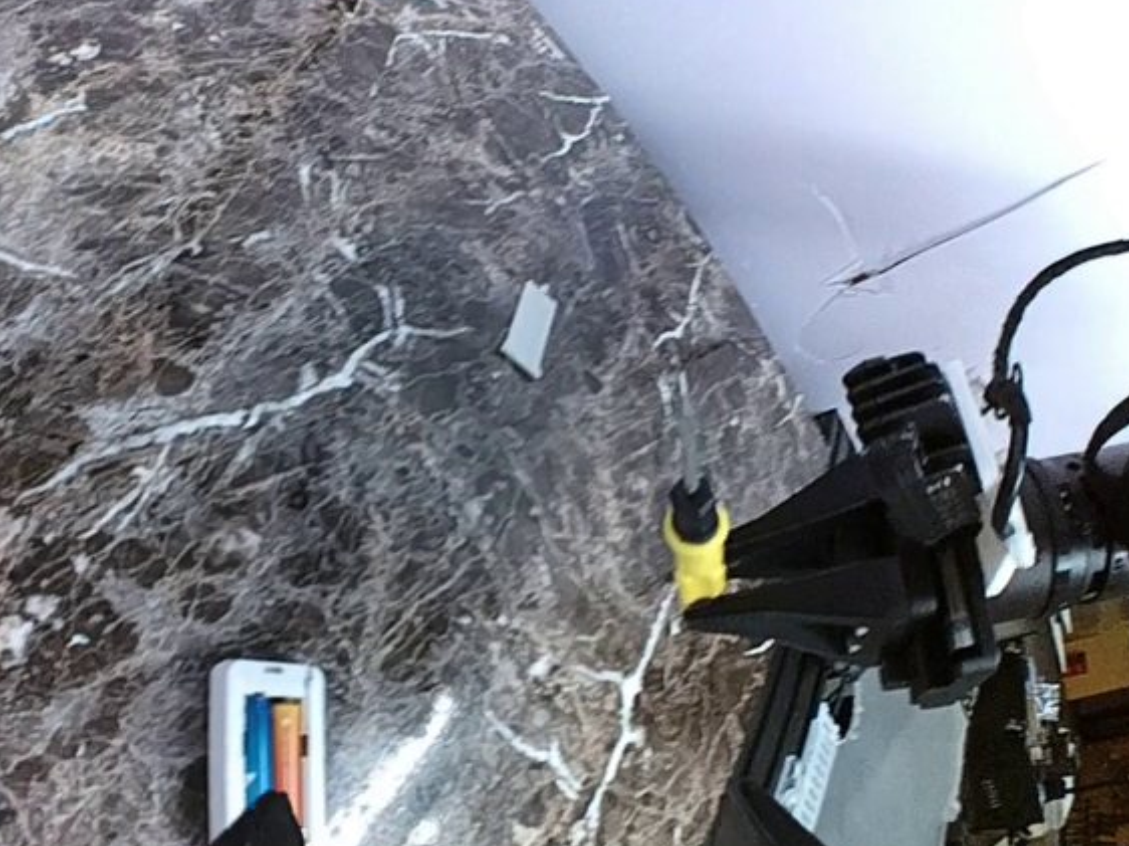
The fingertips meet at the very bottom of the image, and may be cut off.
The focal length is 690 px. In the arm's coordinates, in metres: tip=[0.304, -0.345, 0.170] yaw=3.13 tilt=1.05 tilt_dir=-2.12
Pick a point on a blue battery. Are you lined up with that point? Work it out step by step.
Blue battery: at (260, 762)
Spot straight below the gripper: (213, 774)
Error right in the image ≈ 0.014 m
Error up in the image ≈ 0.006 m
Image right, in the arm's axes = (cos(yaw), sin(yaw)) = (cos(3.13), sin(3.13)) = (-1.000, 0.012)
Image up, in the arm's axes = (-sin(yaw), cos(yaw)) = (-0.012, -1.000)
Move = error right * image right + error up * image up = 0.014 * (-1.000, 0.012) + 0.006 * (-0.012, -1.000) = (-0.014, -0.006) m
Goal = tip + move = (0.304, -0.345) + (-0.014, -0.006) = (0.290, -0.351) m
Distance to move = sqrt((-0.014)^2 + (-0.006)^2) = 0.015 m
Lined up (within 0.02 m)? 0.015 < 0.02, so yes
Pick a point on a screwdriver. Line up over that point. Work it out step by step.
Screwdriver: at (698, 525)
Spot straight below the gripper: (213, 774)
Error right in the image ≈ 0.097 m
Error up in the image ≈ 0.074 m
Image right, in the arm's axes = (cos(yaw), sin(yaw)) = (cos(3.13), sin(3.13)) = (-1.000, 0.012)
Image up, in the arm's axes = (-sin(yaw), cos(yaw)) = (-0.012, -1.000)
Move = error right * image right + error up * image up = 0.097 * (-1.000, 0.012) + 0.074 * (-0.012, -1.000) = (-0.098, -0.073) m
Goal = tip + move = (0.304, -0.345) + (-0.098, -0.073) = (0.206, -0.418) m
Distance to move = sqrt((-0.098)^2 + (-0.073)^2) = 0.122 m
Lined up before the move (within 0.02 m)? 0.122 >= 0.02, so no
